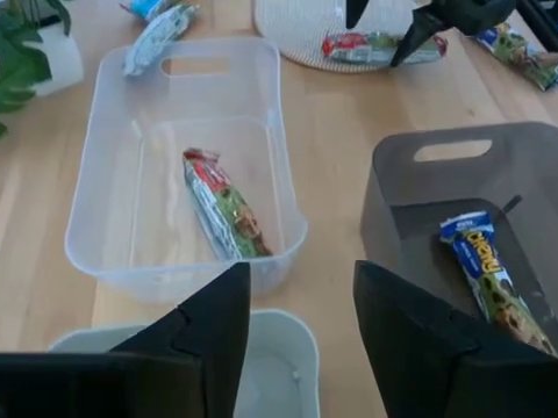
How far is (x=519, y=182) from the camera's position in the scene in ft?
0.951

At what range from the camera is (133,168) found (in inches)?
13.19

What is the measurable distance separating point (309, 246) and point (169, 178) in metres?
0.137

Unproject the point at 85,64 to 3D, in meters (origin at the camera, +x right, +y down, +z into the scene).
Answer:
(-0.213, -0.159, 0.408)

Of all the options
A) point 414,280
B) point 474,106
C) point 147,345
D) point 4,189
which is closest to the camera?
point 147,345

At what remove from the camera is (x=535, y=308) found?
27.4 cm

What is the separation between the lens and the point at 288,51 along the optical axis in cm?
41.1

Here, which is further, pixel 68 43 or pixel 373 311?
pixel 68 43

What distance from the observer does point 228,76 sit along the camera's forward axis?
0.331m

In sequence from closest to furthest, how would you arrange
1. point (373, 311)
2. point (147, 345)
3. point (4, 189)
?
point (147, 345), point (373, 311), point (4, 189)

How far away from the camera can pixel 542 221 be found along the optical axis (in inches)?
11.01

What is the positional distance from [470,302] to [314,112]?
0.719 feet

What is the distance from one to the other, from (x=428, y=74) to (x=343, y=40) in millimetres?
99

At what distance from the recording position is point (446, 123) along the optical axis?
0.370 meters

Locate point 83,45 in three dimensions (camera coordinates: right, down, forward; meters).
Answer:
(-0.224, -0.187, 0.424)

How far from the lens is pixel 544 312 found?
27.3cm

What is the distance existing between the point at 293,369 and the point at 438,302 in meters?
0.190

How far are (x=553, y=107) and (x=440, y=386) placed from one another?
423 millimetres

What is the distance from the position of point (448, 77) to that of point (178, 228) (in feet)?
1.059

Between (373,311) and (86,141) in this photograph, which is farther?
(86,141)

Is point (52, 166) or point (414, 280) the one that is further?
point (52, 166)

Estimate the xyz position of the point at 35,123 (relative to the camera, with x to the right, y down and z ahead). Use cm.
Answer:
(-23.9, -8.4, 36.2)

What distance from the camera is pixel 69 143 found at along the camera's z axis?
0.349m
